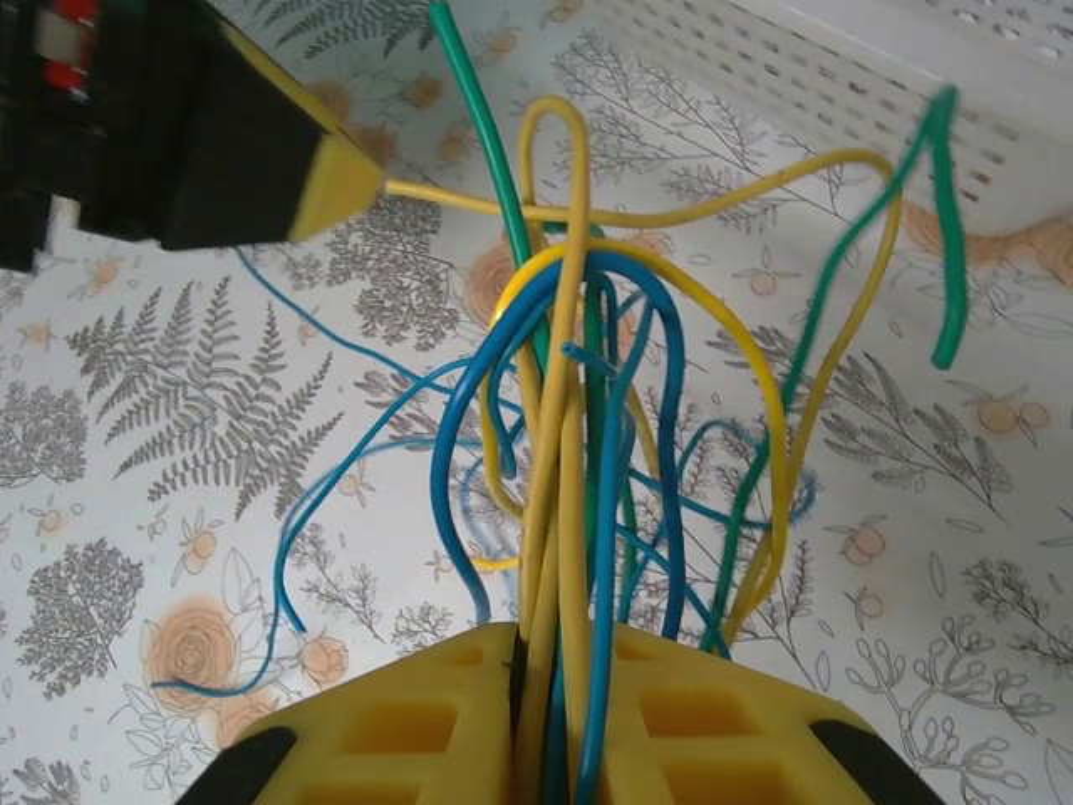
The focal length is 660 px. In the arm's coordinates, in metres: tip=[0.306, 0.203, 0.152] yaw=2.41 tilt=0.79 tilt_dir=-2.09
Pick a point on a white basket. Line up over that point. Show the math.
White basket: at (840, 71)
Spot straight below the gripper: (549, 651)
Offset right in the image ≈ 0.076 m
Offset up in the image ≈ 0.154 m
Image right, in the arm's axes = (cos(yaw), sin(yaw)) = (cos(2.41), sin(2.41)) = (-0.744, 0.668)
Image up, in the arm's axes = (-sin(yaw), cos(yaw)) = (-0.668, -0.744)
Move = offset right · image right + offset up · image up = 0.076 · (-0.744, 0.668) + 0.154 · (-0.668, -0.744) = (-0.159, -0.064) m
Goal = tip + move = (0.306, 0.203) + (-0.159, -0.064) = (0.147, 0.139) m
Distance to move = √((-0.159)² + (-0.064)²) = 0.171 m
Already lined up (within 0.02 m)? 0.171 ≥ 0.02, so no
